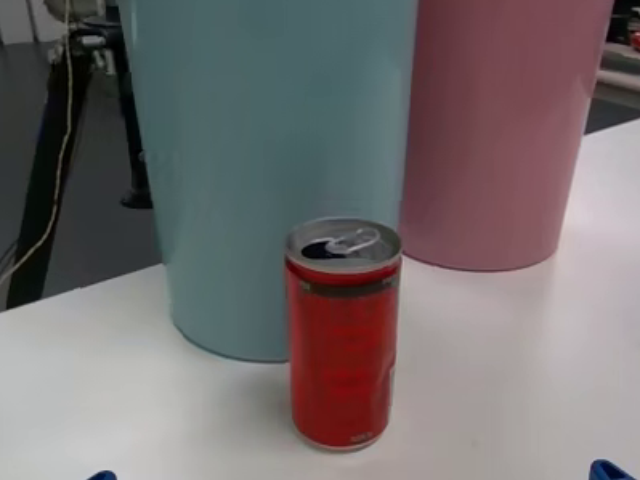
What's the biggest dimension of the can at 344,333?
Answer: 11.2 centimetres or so.
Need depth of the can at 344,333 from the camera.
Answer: It's roughly 27.3 centimetres from the lens.
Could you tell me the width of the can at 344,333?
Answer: Around 4.9 centimetres across.
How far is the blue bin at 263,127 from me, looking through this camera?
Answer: I'd say 29.5 centimetres.
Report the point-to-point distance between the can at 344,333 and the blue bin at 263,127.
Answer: Straight line: 10.5 centimetres.
